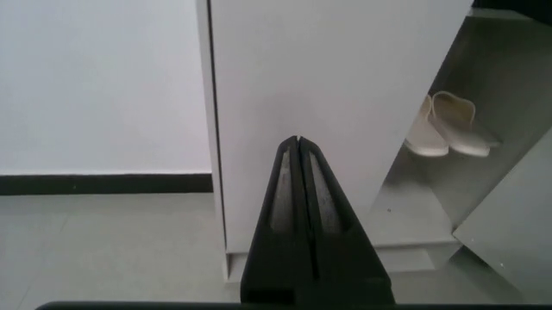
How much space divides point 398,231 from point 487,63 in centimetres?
34.8

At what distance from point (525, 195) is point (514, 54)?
0.732 feet

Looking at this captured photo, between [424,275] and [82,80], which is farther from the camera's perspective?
[424,275]

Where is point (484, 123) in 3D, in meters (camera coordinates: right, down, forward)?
(0.375, -0.063, 0.505)

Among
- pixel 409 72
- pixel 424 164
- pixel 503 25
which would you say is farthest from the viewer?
pixel 424 164

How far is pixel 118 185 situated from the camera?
715 mm

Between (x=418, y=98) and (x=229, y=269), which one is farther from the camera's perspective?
(x=229, y=269)

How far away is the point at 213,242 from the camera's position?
65.6 cm

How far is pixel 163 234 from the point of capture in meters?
0.664

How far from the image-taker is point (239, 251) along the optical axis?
480mm

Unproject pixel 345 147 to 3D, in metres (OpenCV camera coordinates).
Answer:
(0.084, -0.013, 0.342)

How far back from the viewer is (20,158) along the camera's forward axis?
644 millimetres

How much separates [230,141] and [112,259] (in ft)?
1.612

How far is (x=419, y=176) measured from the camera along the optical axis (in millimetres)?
680

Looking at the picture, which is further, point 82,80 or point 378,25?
point 82,80

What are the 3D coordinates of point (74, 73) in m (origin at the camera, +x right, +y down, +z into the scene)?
(-0.374, -0.158, 0.521)

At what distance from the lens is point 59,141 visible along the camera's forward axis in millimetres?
621

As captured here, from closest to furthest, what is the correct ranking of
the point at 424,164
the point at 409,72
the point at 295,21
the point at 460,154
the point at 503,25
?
the point at 295,21, the point at 409,72, the point at 503,25, the point at 460,154, the point at 424,164

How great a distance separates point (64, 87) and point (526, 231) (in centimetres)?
84.6

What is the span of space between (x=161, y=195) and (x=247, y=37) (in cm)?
61.1

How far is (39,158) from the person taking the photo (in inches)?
25.47

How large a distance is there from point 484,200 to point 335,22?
436mm

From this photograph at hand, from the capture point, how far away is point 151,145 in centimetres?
65.1
